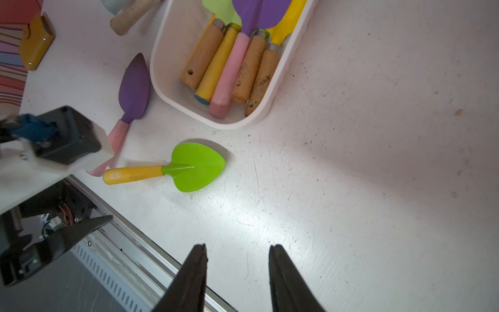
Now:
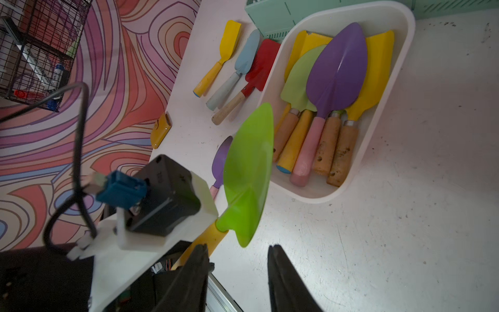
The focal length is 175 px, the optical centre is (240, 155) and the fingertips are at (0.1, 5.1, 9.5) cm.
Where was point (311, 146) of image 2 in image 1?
[233, 70]
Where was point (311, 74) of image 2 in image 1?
out of view
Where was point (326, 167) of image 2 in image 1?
[244, 94]
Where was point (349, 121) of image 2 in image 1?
[271, 45]
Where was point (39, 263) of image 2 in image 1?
out of view
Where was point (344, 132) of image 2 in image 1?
[266, 57]
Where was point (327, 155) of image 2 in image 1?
[247, 80]
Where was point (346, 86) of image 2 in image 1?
[273, 1]
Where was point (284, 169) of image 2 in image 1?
[202, 99]
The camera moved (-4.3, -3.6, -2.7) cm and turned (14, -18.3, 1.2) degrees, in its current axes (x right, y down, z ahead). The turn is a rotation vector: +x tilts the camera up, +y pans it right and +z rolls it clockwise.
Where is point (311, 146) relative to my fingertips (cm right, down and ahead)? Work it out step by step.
In image 1: (233, 70)
Lens distortion: small, but non-square pixels can throw off triangulation
Estimated depth ≈ 26.0 cm
Right of the camera = (x - centre x) × depth / focal length = (311 - 240) × 26.0 / 175 = 10.5 cm
Down from the camera = (y - centre y) × depth / focal length = (146 - 155) × 26.0 / 175 = -1.3 cm
Offset = (right, down, depth) - fingertips = (10.5, -1.3, 26.0) - (0.1, 5.1, 9.5) = (10.4, -6.4, 16.5) cm
Between the fingers? no
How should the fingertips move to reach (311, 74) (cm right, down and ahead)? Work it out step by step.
In image 1: out of view, so can't triangulate
Estimated depth ≈ 26.2 cm
Right of the camera ≈ 10.6 cm
Down from the camera ≈ -11.4 cm
Offset = (right, down, depth) - fingertips = (10.6, -11.4, 26.2) - (0.1, 5.1, 9.5) = (10.5, -16.5, 16.7) cm
Between the fingers? no
